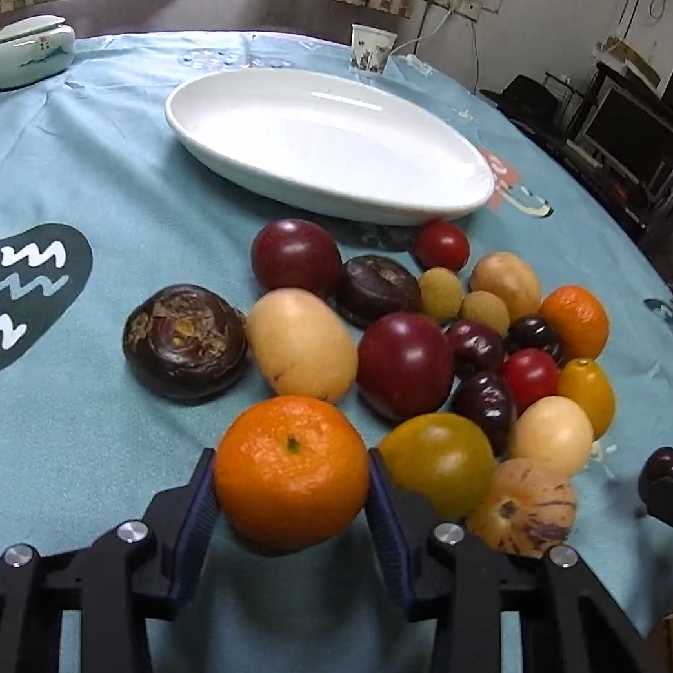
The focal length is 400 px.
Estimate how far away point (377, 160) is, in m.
0.284
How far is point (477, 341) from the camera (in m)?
0.163
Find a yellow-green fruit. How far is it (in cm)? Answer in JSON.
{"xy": [442, 291], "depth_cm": 18.4}
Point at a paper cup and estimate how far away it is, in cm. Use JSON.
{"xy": [370, 44], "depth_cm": 45.4}
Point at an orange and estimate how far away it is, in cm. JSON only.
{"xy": [291, 463], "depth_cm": 9.7}
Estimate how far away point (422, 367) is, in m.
0.133
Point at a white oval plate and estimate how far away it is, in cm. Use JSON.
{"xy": [309, 140], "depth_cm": 28.4}
